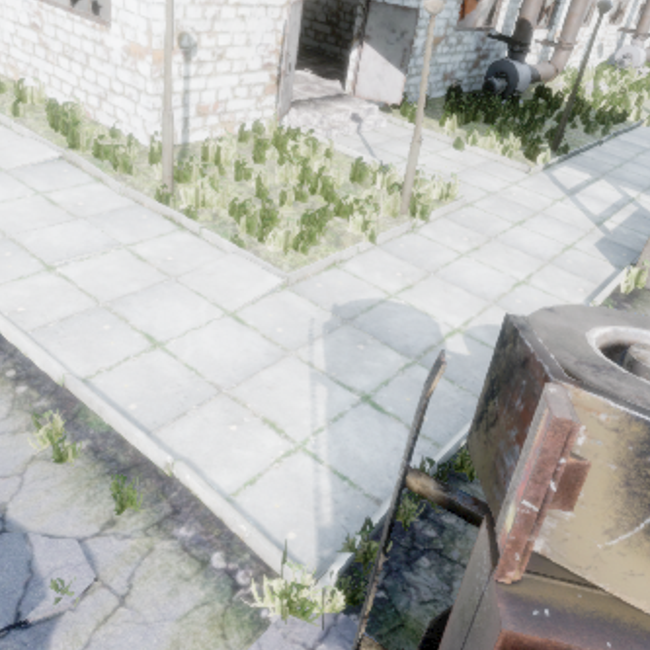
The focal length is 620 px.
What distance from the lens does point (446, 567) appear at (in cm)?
489

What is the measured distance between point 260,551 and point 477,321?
14.9 ft

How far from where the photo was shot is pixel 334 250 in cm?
914

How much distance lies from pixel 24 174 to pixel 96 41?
10.7 ft

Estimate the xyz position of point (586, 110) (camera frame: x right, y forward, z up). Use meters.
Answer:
(8.32, 19.53, 6.82)

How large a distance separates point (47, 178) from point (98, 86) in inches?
119

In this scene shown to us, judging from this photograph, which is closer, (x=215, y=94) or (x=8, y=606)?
(x=8, y=606)

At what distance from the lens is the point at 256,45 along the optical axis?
40.1 ft

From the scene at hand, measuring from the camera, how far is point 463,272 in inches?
361

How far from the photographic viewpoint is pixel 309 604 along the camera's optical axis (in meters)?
4.25

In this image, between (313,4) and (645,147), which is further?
(313,4)

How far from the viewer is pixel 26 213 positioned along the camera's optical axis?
8691 mm

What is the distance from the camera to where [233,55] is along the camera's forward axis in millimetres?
11878

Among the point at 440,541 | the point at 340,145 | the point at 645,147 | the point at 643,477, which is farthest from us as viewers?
the point at 645,147

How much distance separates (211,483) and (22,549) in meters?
1.44

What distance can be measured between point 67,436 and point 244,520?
5.95 ft

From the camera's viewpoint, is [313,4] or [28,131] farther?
[313,4]

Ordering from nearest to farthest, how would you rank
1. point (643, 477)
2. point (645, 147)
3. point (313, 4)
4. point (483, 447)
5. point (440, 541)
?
point (643, 477) < point (483, 447) < point (440, 541) < point (645, 147) < point (313, 4)

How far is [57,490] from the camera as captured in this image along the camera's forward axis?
4982mm

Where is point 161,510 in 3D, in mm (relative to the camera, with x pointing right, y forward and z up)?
(-1281, 4960, -1455)

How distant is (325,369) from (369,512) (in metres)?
1.91

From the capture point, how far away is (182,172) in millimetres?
10126

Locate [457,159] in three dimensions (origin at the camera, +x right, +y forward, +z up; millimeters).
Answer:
(2962, 13744, 3687)
